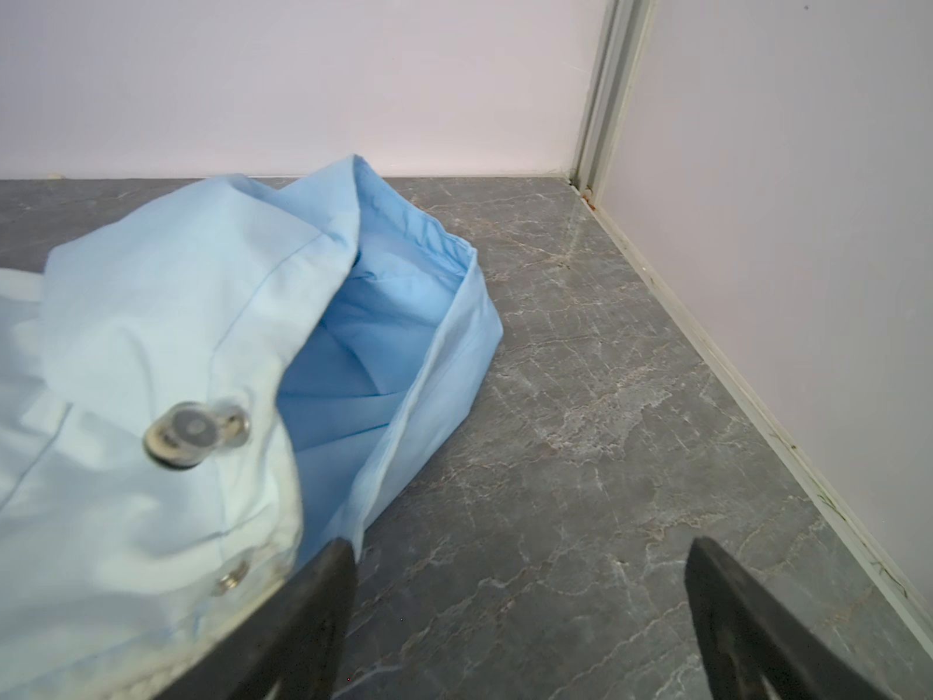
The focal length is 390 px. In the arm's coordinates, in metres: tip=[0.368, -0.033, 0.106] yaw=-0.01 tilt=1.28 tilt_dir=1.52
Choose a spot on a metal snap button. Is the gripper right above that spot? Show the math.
Metal snap button: at (188, 433)
Where the gripper would land: (489, 648)
Offset right in the image ≈ -0.086 m
Offset up in the image ≈ 0.026 m
Image right, in the arm's axes = (cos(yaw), sin(yaw)) = (cos(-0.01), sin(-0.01)) = (1.000, -0.010)
Image up, in the arm's axes = (-sin(yaw), cos(yaw)) = (0.010, 1.000)
Move = offset right · image right + offset up · image up = -0.086 · (1.000, -0.010) + 0.026 · (0.010, 1.000) = (-0.086, 0.027) m
Goal = tip + move = (0.368, -0.033) + (-0.086, 0.027) = (0.282, -0.006) m
Length of the move = √((-0.086)² + 0.027²) = 0.090 m
Lined up (within 0.02 m)? 0.090 ≥ 0.02, so no
